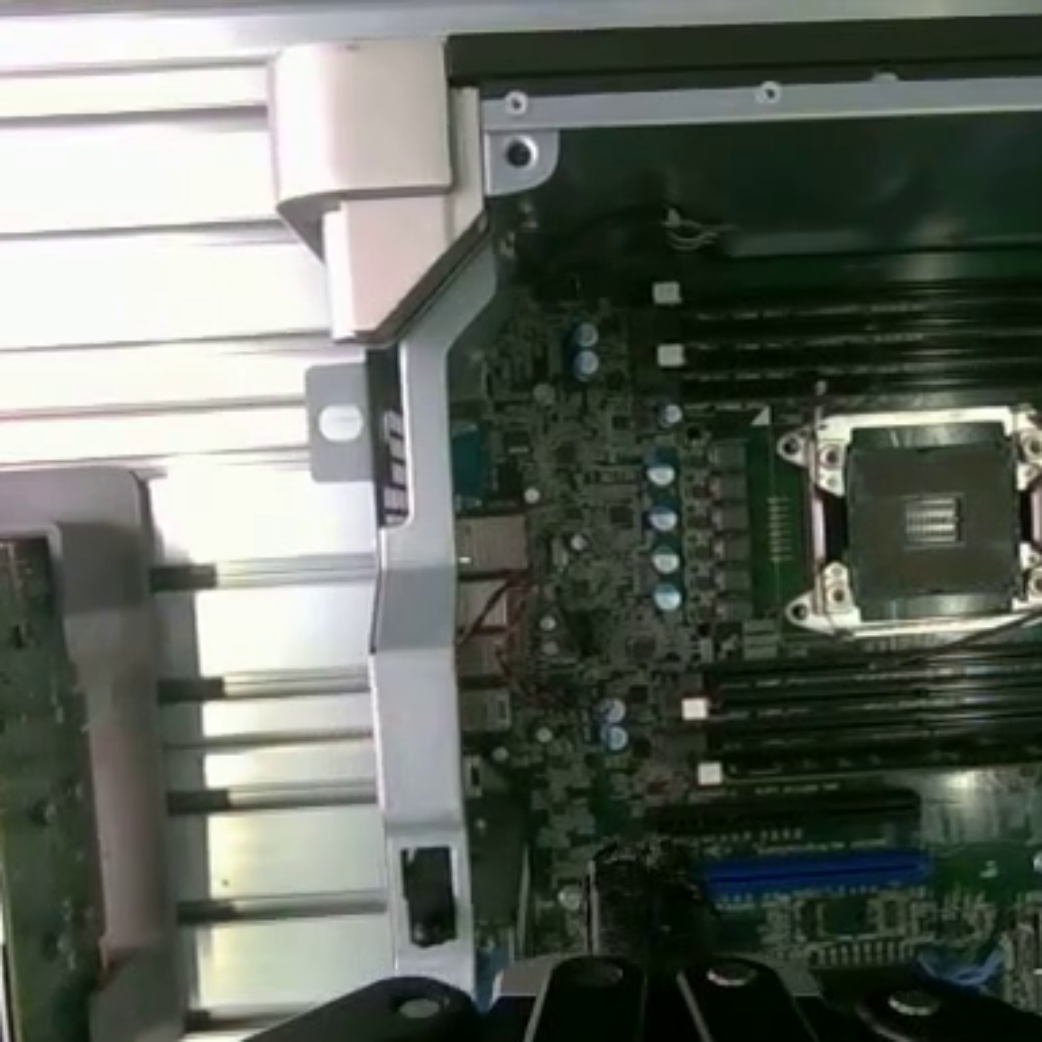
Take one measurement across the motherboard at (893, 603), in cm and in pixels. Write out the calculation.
Physical size ≈ 23.8 cm
Opposite edges: (890, 265), (898, 963)
Apparent size = sqrt((898 - 890)^2 + (963 - 265)^2) = 698 px
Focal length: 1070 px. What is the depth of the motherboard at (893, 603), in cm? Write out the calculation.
Depth = focal length * physical size / apparent size = 1070 * 23.8 / 698 = 36.5 cm
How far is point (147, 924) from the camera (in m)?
0.37
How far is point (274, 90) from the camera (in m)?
0.21
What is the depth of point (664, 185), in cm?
25.6
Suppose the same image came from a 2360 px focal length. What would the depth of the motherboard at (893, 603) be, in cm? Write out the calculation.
Depth = focal length * physical size / apparent size = 2360 * 23.8 / 698 = 80.5 cm
